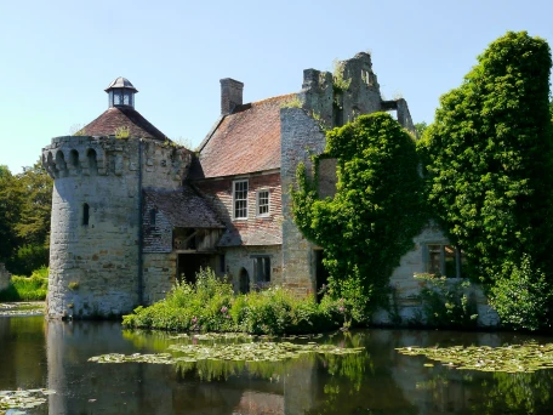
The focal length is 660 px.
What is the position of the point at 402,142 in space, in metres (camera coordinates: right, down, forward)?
(4.11, -2.12, 21.25)

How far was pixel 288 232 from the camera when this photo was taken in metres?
23.3

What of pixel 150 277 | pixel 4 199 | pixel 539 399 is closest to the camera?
pixel 539 399

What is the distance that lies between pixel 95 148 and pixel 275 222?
7.63 metres

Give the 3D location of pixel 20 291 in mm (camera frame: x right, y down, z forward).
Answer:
(-14836, 4902, 39462)

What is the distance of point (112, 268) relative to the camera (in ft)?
85.2

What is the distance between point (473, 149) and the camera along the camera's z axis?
64.8 ft

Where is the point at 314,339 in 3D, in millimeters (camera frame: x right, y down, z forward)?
(1080, 3693, 18396)

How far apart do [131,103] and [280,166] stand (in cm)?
1020

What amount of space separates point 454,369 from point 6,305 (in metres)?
29.4

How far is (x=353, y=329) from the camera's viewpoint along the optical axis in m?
20.7

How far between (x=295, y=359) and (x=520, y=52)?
11426mm

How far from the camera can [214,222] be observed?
26952mm

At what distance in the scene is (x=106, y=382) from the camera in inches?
502

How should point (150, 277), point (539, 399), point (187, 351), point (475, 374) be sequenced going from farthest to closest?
point (150, 277), point (187, 351), point (475, 374), point (539, 399)

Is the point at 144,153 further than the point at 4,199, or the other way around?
the point at 4,199

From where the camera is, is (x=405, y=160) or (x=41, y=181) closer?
(x=405, y=160)

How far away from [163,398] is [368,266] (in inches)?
442

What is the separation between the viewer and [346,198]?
70.9 ft

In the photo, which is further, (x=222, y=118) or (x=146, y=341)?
(x=222, y=118)

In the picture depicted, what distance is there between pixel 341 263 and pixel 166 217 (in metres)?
7.95

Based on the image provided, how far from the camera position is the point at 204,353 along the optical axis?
1608cm

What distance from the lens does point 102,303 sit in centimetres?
2603
